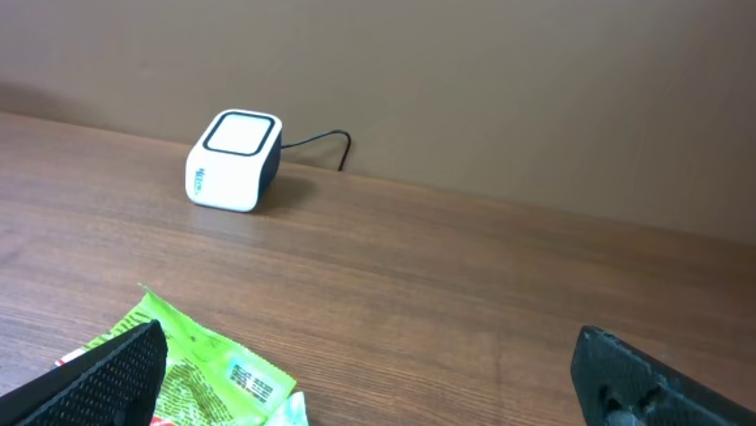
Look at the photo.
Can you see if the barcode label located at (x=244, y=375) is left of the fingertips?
Yep.
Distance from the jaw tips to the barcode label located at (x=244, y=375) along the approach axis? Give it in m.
~0.120 metres.
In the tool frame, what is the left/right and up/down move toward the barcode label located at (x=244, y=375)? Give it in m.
Left: 0.079 metres and down: 0.146 metres.
